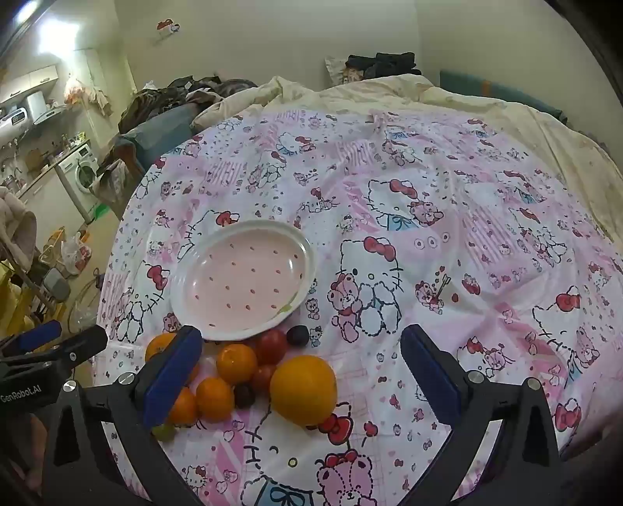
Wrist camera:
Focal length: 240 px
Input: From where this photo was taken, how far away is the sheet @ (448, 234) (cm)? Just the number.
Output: 29.1
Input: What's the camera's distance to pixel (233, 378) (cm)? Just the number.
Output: 20.6
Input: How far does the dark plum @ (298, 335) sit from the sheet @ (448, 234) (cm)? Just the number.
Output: 24.3
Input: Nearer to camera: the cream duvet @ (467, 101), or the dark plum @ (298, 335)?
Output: dark plum
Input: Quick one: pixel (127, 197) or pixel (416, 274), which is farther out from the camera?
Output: pixel (127, 197)
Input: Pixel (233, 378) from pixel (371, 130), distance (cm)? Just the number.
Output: 59.1
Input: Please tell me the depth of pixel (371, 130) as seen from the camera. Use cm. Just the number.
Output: 52.2
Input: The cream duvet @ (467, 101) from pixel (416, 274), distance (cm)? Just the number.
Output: 99.3
